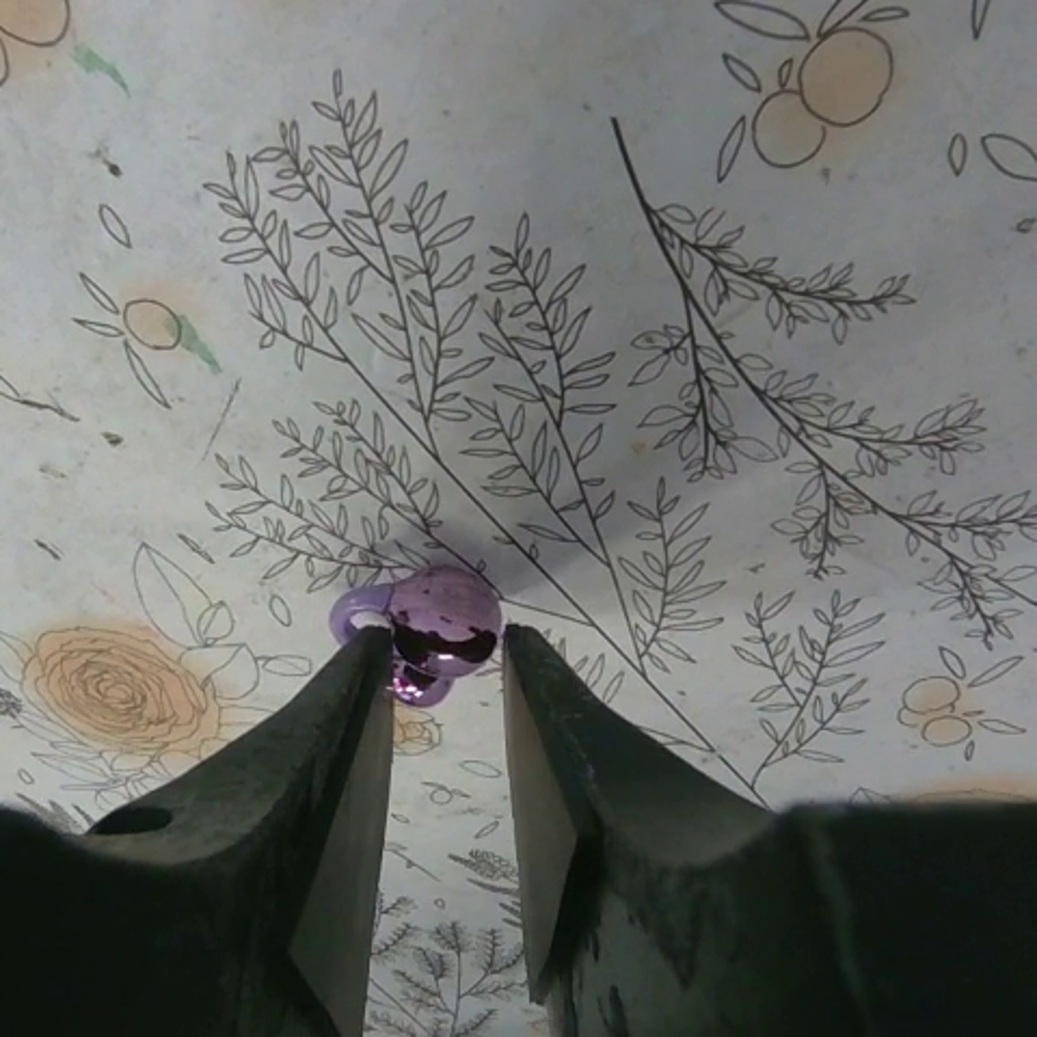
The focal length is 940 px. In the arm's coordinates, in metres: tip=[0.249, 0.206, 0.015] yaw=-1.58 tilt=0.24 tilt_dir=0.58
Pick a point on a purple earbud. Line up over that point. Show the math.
Purple earbud: at (439, 605)
Spot straight below the gripper: (450, 623)
Gap right in the picture ~ -0.002 m
Gap up in the picture ~ 0.001 m
Picture right, in the arm's axes = (cos(yaw), sin(yaw)) = (cos(-1.58), sin(-1.58)) = (-0.009, -1.000)
Picture up, in the arm's axes = (-sin(yaw), cos(yaw)) = (1.000, -0.009)
Move = gap right * picture right + gap up * picture up = -0.002 * (-0.009, -1.000) + 0.001 * (1.000, -0.009) = (0.001, 0.002) m
New position = tip + move = (0.249, 0.206) + (0.001, 0.002) = (0.250, 0.208) m
Distance to move = sqrt(0.001**2 + 0.002**2) = 0.002 m
Lined up before the move (within 0.02 m)? 0.002 < 0.02, so yes
